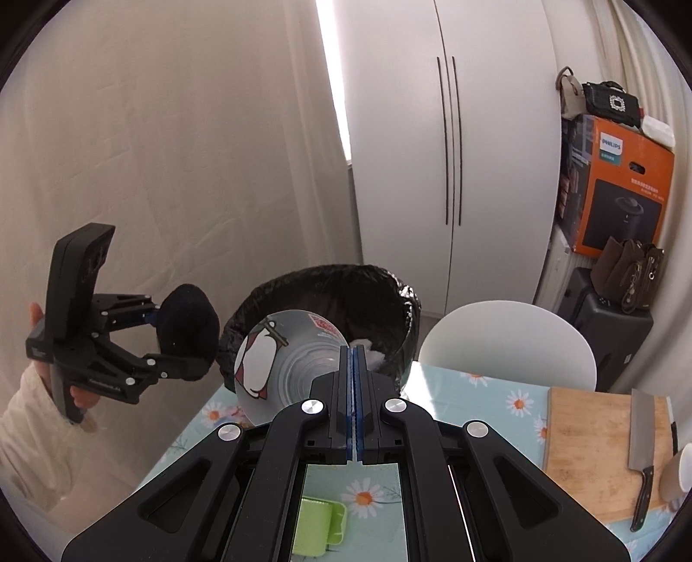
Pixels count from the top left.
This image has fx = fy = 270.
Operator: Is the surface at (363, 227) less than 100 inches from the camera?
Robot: yes
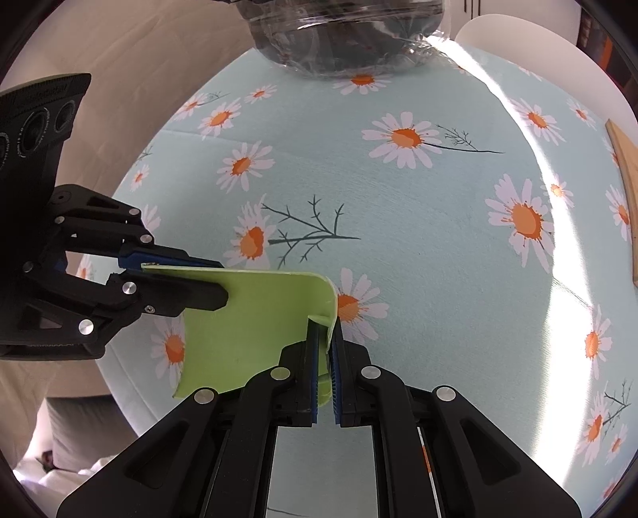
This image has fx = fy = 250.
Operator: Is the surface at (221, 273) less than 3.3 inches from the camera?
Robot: no
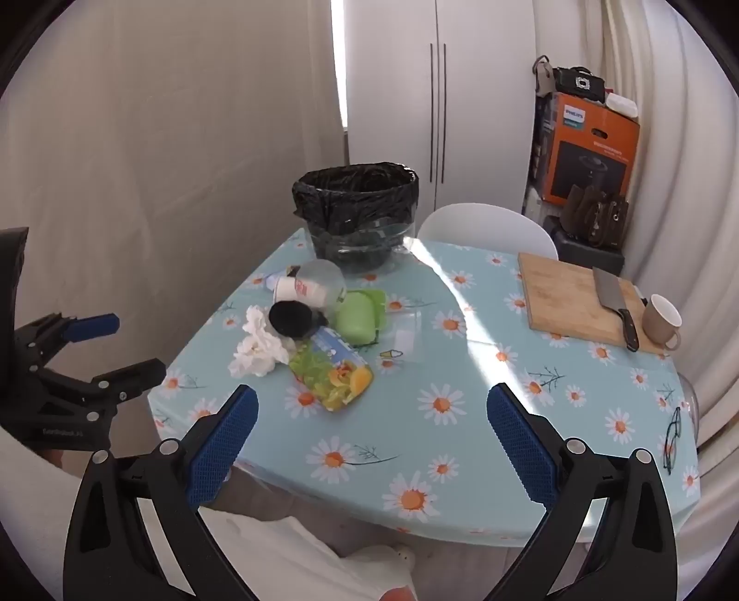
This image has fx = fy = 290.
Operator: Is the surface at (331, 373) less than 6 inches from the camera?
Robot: no
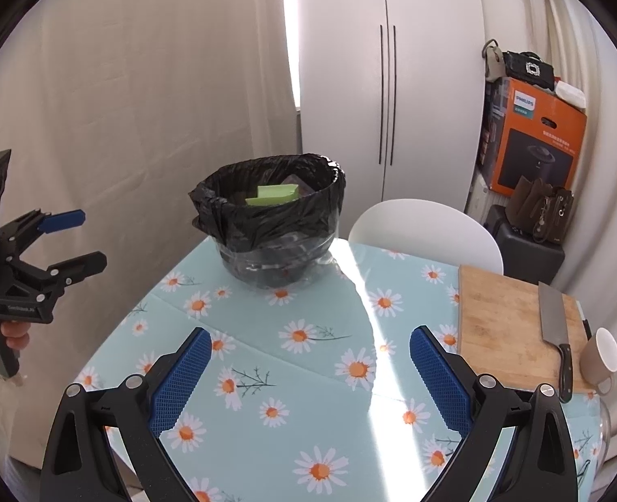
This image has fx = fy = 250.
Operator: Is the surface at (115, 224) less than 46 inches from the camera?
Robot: yes
